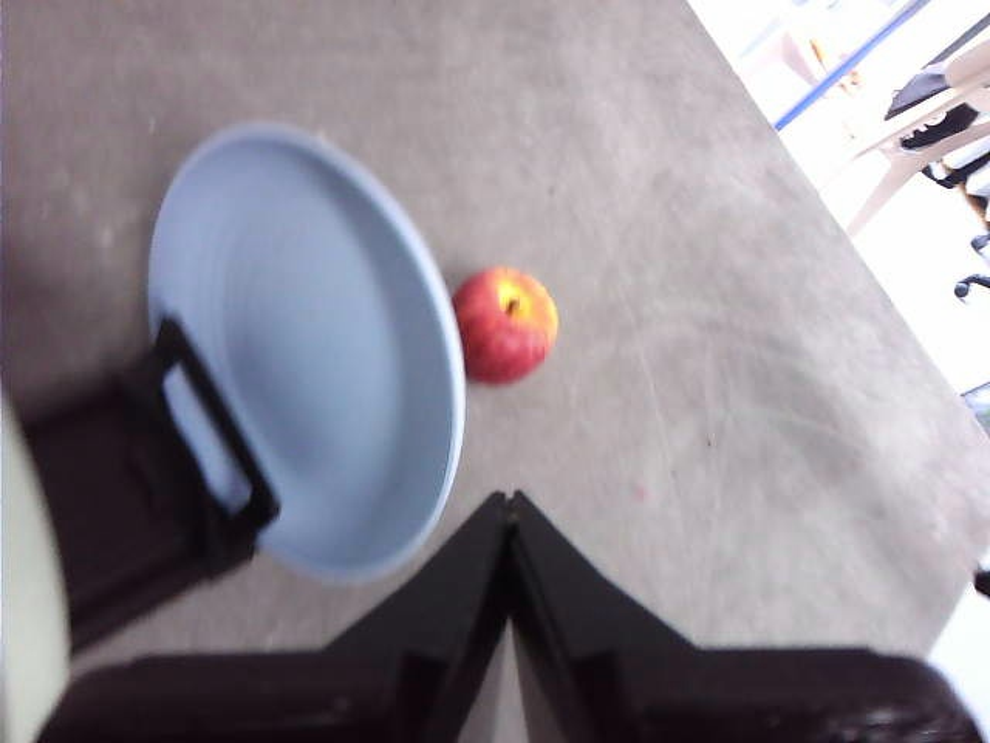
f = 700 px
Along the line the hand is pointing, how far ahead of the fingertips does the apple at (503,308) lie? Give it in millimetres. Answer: about 324 millimetres
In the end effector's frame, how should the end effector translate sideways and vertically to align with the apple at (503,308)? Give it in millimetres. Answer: 3 millimetres to the left / 46 millimetres down
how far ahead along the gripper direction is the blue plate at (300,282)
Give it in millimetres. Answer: about 222 millimetres
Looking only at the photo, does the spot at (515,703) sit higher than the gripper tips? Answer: no
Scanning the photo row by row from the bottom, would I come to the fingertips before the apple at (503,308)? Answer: yes
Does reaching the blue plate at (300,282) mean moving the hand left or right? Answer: left
